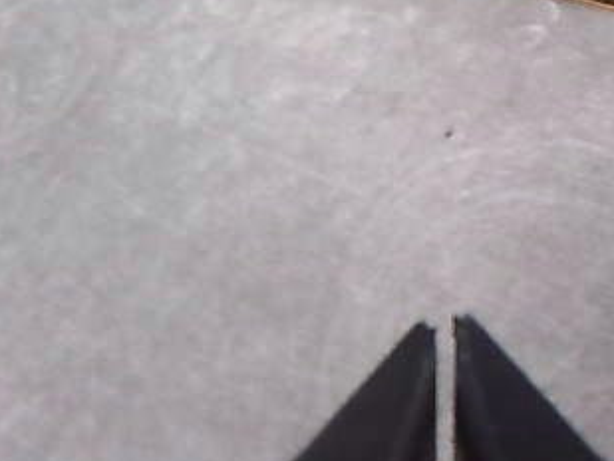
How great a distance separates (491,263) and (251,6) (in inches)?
5.84

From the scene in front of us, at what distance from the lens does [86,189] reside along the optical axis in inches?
13.07

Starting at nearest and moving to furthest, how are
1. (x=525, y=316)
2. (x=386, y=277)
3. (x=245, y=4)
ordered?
1. (x=525, y=316)
2. (x=386, y=277)
3. (x=245, y=4)

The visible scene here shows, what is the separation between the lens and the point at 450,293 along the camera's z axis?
0.262m

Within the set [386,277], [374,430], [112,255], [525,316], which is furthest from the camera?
[112,255]

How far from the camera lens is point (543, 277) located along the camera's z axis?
25.3cm

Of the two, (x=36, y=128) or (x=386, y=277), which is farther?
(x=36, y=128)

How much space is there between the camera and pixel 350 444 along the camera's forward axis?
93mm

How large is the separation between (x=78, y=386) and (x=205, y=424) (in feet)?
0.152

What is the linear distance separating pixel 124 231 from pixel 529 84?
14.4 centimetres

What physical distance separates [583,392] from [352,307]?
0.072 metres

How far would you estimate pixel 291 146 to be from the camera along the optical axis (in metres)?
0.308

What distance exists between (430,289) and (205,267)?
7.6cm

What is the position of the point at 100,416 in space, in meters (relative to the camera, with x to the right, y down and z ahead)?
(-0.060, 0.054, 0.288)

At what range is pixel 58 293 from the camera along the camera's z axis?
12.39 inches

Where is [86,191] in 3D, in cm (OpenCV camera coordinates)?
(-7.6, -1.4, 33.1)

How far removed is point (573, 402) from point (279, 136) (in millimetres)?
135

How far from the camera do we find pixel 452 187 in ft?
0.910

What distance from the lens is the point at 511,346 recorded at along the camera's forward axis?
0.814 ft

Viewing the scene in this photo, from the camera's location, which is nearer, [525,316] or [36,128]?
[525,316]

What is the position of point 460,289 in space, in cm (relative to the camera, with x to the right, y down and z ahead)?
(4.4, 1.7, 26.2)

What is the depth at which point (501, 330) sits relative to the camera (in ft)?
0.824

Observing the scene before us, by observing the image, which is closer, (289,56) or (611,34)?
(611,34)
